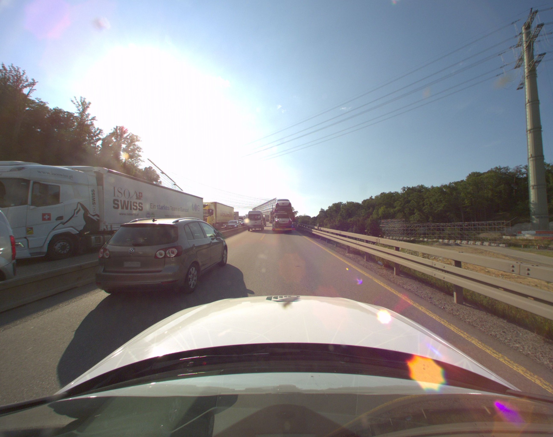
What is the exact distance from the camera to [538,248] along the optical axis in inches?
2759

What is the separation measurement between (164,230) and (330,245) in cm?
973

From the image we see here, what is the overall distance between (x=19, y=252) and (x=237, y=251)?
6.65 meters

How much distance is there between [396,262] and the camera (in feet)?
17.5

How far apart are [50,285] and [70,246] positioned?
5.75m

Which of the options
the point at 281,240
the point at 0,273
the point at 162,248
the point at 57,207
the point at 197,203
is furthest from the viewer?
the point at 197,203

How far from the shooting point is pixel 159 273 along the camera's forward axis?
3.56 meters

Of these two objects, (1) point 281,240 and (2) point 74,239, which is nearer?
(2) point 74,239

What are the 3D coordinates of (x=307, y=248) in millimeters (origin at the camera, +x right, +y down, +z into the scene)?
(1375, 1591, 10578)

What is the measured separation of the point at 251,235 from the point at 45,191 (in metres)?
14.6

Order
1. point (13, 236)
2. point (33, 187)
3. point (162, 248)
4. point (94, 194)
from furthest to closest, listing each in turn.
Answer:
1. point (94, 194)
2. point (33, 187)
3. point (13, 236)
4. point (162, 248)

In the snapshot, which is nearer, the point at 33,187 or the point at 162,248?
the point at 162,248

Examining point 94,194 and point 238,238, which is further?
point 238,238

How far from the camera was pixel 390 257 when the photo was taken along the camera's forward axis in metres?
5.62

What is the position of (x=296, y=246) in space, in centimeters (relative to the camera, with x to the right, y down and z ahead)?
(89, 162, 1152)

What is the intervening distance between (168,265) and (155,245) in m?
0.45

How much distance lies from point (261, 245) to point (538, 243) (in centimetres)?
11441

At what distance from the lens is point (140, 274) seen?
11.7ft

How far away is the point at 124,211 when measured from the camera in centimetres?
1133

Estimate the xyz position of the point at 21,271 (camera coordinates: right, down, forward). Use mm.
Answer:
(-5459, 1119, 4363)

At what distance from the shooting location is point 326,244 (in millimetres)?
12719

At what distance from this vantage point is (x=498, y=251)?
5969 cm

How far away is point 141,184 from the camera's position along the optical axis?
506 inches
